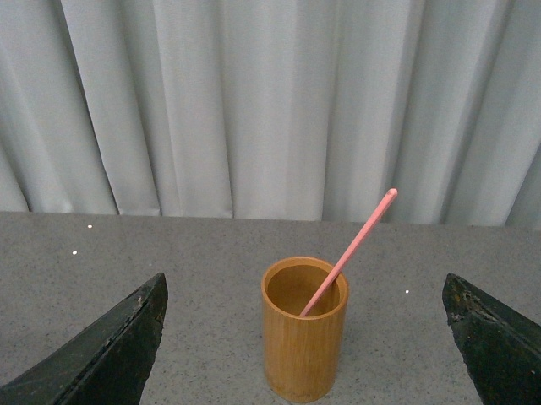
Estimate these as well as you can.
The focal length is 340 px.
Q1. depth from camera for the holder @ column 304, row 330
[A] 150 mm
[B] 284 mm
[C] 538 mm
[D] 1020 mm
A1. [B]

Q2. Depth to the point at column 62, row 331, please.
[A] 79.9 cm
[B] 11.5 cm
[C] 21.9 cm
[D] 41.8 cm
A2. [D]

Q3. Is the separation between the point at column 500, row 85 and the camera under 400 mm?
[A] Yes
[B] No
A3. [B]

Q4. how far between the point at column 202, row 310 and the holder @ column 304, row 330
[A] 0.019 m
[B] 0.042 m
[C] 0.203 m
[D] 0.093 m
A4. [C]

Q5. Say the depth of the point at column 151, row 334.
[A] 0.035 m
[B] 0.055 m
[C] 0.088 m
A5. [C]

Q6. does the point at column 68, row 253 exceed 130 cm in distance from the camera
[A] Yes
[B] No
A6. [B]

